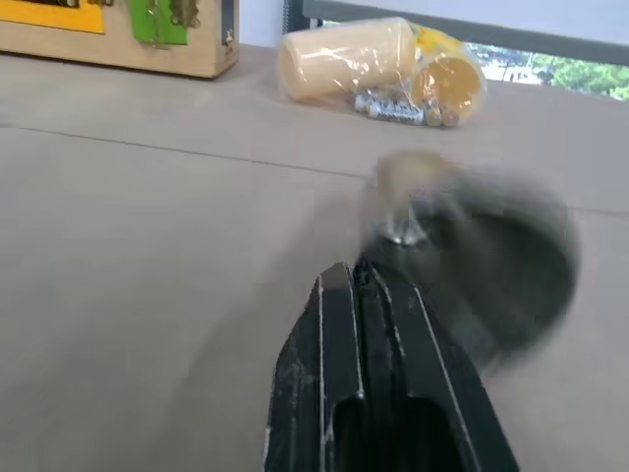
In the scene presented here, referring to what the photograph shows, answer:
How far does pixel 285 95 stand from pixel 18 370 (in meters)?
0.297

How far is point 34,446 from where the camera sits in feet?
0.301

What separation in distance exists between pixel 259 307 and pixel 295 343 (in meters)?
0.072

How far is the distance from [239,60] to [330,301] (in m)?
0.425

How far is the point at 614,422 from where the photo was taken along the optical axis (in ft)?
0.362

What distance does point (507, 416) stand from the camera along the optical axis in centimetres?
10.7

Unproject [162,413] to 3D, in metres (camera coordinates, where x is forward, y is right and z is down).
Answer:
(0.101, -0.039, 0.047)

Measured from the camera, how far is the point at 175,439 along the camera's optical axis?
0.096 m

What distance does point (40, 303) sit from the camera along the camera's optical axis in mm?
128

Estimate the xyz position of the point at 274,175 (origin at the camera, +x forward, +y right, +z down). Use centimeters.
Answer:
(22.1, -2.1, -3.4)

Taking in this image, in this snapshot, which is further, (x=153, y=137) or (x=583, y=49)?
(x=583, y=49)

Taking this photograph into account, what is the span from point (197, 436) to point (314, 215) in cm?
11.5

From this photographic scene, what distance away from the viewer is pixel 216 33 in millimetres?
344

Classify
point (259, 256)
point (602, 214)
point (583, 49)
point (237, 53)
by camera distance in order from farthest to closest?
point (583, 49), point (237, 53), point (602, 214), point (259, 256)

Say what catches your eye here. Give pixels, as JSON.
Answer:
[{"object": "blurred cup", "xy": [481, 265]}]

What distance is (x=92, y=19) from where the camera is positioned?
0.325 metres

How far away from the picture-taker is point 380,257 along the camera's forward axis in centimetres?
9.3

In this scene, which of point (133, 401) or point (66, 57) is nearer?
point (133, 401)
